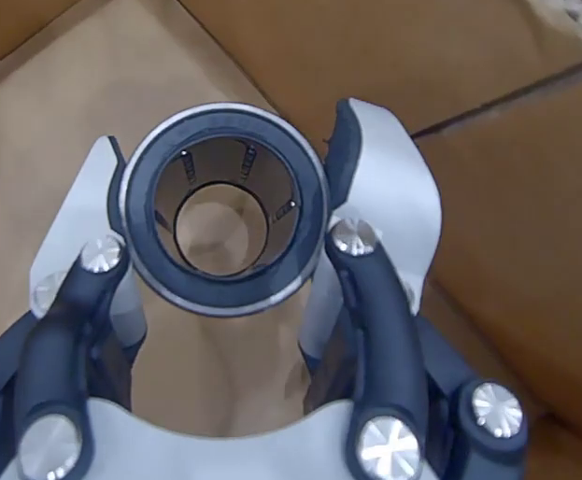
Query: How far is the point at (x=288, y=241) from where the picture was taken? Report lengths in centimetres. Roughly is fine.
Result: 10 centimetres.
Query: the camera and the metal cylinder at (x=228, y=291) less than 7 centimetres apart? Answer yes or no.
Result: No.
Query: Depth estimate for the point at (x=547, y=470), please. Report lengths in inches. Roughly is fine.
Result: 8 inches.
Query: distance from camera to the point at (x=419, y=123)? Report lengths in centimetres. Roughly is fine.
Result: 12 centimetres.
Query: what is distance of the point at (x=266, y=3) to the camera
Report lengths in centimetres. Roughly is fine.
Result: 13 centimetres.
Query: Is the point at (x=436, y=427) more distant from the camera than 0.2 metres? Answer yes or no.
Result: No.
